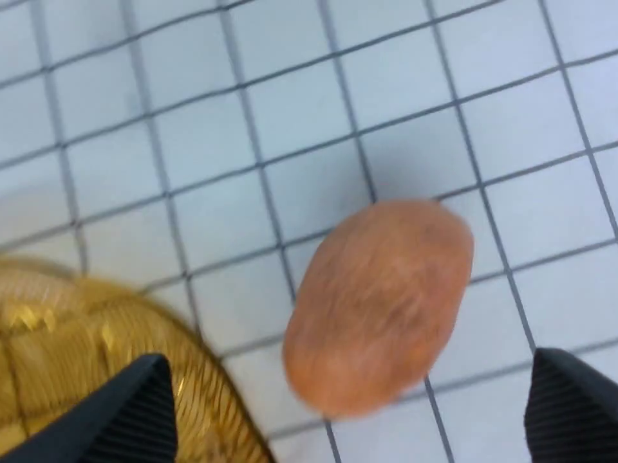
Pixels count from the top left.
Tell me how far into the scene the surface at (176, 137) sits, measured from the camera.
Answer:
approx. 28.2 cm
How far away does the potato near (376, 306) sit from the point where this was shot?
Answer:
approx. 19.4 cm
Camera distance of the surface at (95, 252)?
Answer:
approx. 28.7 cm
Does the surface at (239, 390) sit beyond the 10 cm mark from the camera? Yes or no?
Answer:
yes
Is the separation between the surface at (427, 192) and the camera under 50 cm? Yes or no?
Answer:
yes
